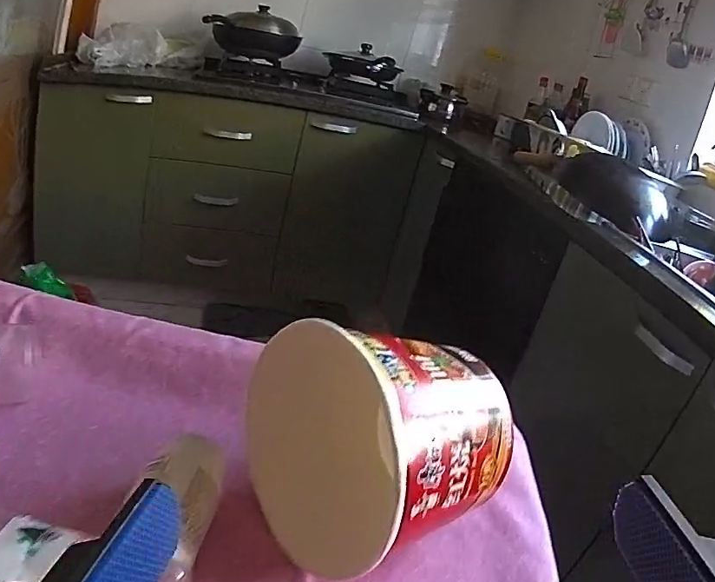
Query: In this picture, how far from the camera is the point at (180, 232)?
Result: I'd estimate 169.1 cm.
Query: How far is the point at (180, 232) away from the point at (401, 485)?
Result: It comes to 162.1 cm.
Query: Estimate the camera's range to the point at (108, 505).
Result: Looks like 27.0 cm.
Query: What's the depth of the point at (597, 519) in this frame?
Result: Approximately 75.7 cm.
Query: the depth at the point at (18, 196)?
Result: It's roughly 144.0 cm from the lens.
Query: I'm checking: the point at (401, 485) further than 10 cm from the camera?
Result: yep
